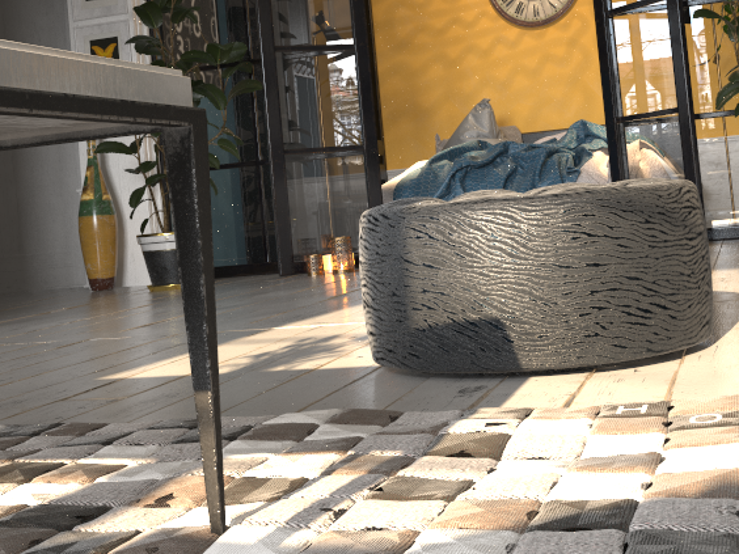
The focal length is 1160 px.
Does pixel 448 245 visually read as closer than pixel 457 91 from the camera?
Yes

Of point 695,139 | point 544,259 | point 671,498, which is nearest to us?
point 671,498

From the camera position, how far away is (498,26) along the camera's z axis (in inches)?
344

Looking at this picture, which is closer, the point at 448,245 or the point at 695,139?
the point at 448,245

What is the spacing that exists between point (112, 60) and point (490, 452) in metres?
0.73

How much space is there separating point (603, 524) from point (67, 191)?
6502 mm

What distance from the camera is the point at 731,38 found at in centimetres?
518

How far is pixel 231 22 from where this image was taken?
21.6 feet

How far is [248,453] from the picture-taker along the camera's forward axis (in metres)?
1.64

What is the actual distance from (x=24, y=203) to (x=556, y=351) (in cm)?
583

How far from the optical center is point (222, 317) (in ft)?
13.4

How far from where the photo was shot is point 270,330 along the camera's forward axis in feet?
11.4

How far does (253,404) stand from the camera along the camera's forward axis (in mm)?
2186

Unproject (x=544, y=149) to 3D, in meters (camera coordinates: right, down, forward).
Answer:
(1.01, -0.73, 6.62)

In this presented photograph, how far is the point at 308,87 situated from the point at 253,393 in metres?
4.05

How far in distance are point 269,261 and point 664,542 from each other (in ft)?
18.4

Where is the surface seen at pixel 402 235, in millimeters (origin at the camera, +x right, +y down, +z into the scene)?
(65, -82, 2242)

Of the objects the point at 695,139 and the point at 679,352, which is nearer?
the point at 679,352

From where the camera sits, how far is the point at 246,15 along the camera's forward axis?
6.53 m

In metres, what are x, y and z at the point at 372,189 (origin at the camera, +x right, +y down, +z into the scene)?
(0.02, -0.48, 6.34)

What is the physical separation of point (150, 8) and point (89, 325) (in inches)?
92.1

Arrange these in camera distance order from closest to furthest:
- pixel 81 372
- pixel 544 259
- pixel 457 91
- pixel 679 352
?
1. pixel 544 259
2. pixel 679 352
3. pixel 81 372
4. pixel 457 91

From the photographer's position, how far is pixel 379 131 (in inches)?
354
